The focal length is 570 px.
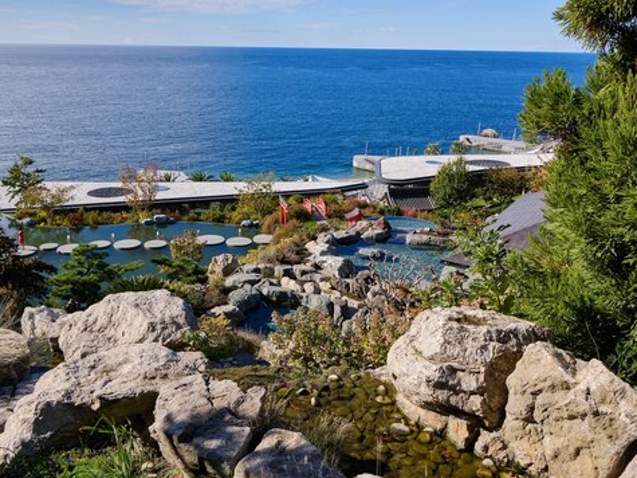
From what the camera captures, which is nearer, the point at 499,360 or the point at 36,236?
the point at 499,360

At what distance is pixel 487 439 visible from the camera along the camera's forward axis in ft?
14.4

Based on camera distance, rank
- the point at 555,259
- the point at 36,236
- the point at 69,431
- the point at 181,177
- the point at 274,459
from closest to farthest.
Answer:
the point at 274,459 < the point at 69,431 < the point at 555,259 < the point at 36,236 < the point at 181,177

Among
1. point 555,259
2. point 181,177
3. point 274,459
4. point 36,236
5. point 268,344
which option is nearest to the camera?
point 274,459

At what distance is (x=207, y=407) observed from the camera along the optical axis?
4259mm

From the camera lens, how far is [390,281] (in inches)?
419

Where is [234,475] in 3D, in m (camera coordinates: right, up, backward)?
(-0.56, -1.56, -3.72)

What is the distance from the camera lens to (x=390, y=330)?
6850 mm

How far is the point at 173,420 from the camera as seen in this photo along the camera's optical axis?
4109mm

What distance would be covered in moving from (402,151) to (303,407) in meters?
75.7

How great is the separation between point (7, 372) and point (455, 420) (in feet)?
16.4

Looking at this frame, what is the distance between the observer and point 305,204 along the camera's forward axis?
1047 inches

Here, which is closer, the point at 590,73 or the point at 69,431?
the point at 69,431

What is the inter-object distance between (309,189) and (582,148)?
88.9 feet

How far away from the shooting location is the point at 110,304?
7601 millimetres

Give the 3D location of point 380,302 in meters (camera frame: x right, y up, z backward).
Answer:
(1.00, -1.04, -9.40)

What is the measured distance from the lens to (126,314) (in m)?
7.42

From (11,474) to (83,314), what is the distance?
4.72 metres

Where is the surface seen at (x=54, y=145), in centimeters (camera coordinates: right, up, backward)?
(-3343, 1180, -7061)

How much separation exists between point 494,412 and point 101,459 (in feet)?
9.59

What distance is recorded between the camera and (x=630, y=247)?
435 cm

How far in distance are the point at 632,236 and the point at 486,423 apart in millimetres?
1721

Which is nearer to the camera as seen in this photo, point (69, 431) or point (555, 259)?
point (69, 431)
